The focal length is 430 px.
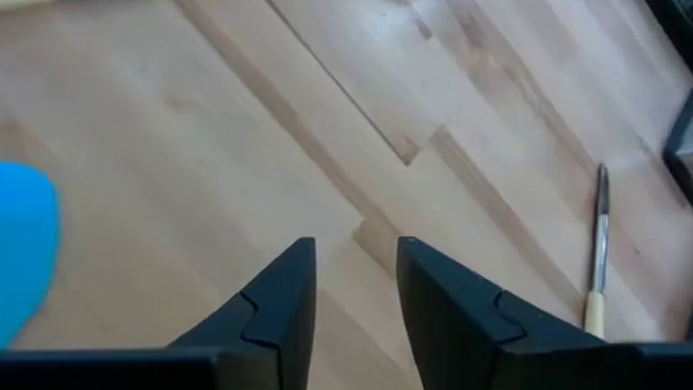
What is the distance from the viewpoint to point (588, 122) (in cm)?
35.8

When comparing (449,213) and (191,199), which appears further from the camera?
(449,213)

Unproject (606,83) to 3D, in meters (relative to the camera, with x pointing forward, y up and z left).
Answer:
(0.382, 0.096, -0.224)

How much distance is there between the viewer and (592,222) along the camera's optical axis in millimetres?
336

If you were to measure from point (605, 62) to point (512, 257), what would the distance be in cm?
22.1

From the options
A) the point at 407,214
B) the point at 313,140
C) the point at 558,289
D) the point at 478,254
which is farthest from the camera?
the point at 558,289

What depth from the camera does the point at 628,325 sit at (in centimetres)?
33.4

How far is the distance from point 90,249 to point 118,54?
0.286 ft

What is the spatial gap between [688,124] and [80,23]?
1.633 ft

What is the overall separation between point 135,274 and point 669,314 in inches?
15.73

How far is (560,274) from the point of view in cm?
30.7

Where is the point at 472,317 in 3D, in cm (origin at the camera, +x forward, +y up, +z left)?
(6.9, -1.9, -1.9)

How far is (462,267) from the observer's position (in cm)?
8.9

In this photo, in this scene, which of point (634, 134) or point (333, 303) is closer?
point (333, 303)

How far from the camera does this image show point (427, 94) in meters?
0.277

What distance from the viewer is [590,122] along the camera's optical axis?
14.17 inches

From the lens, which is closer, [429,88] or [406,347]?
[406,347]

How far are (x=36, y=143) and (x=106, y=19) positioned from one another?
0.064 m

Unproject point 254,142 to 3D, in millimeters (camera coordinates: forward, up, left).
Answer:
(214, 26, 46)

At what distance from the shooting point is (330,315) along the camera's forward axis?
218 mm

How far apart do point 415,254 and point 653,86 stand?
442 millimetres

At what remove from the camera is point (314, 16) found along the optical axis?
9.63 inches

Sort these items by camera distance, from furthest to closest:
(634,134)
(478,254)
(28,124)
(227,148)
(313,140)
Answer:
1. (634,134)
2. (478,254)
3. (313,140)
4. (227,148)
5. (28,124)
